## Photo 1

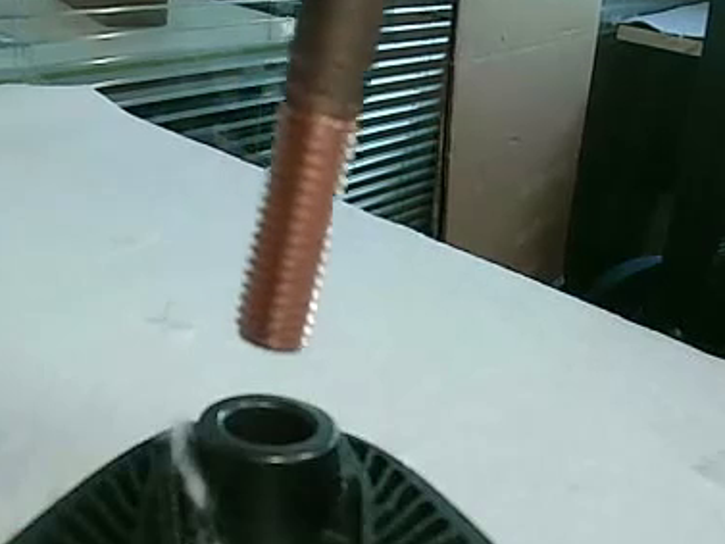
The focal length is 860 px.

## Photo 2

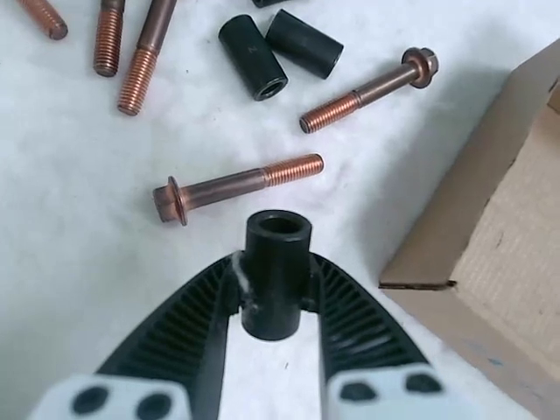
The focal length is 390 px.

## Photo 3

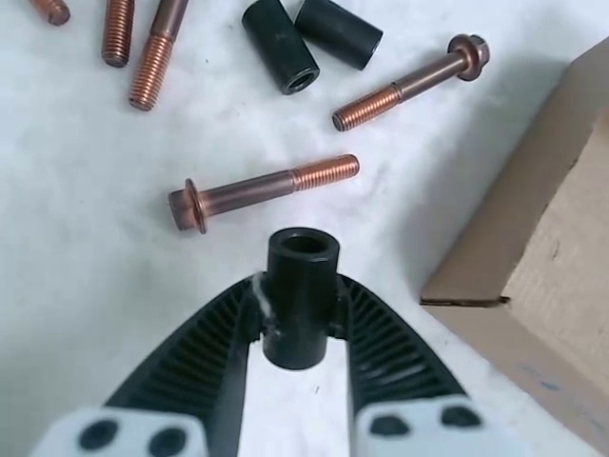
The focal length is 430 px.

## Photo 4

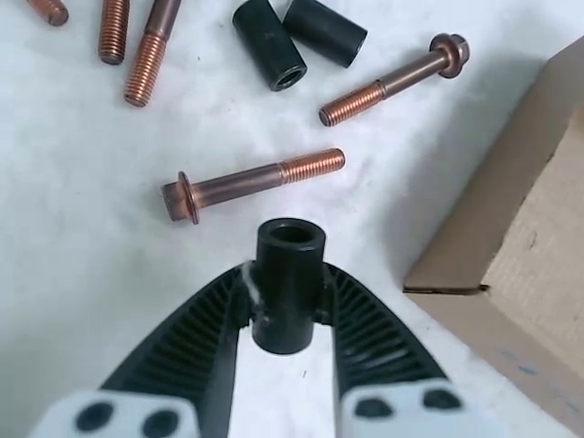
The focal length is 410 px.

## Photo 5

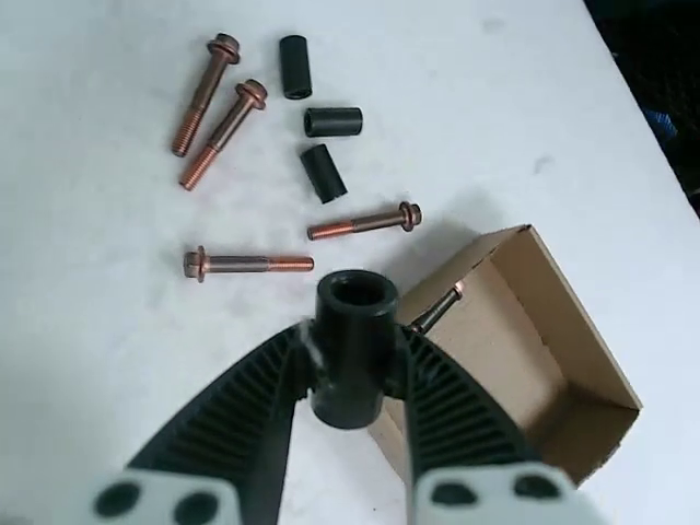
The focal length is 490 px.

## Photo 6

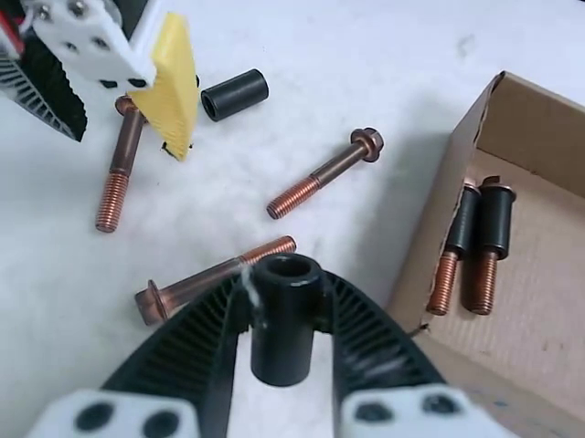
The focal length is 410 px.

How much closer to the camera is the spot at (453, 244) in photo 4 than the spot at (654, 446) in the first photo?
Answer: 20.9 cm
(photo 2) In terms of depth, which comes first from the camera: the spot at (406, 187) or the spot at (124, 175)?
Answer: the spot at (124, 175)
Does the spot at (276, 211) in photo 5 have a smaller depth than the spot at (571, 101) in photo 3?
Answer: no
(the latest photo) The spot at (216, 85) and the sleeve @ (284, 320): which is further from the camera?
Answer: the spot at (216, 85)
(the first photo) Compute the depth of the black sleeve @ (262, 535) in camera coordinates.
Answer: 11.7 cm
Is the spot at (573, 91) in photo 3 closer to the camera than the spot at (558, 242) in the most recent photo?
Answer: yes
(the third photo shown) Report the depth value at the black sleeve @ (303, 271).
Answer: 10.9 cm
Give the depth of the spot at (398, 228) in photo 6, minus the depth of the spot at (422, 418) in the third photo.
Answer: 14.5 cm
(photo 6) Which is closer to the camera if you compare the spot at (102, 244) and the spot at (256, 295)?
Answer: the spot at (256, 295)
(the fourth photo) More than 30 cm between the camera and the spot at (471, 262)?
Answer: no
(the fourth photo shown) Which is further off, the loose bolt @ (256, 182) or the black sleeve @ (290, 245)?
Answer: the loose bolt
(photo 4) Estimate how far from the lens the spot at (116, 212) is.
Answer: 15.9 cm
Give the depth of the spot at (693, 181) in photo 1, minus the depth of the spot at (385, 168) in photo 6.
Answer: 38.9 cm
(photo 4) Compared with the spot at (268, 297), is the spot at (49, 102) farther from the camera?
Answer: yes
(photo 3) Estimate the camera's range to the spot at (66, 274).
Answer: 15.2 cm
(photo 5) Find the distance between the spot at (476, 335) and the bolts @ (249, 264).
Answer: 16.7 cm
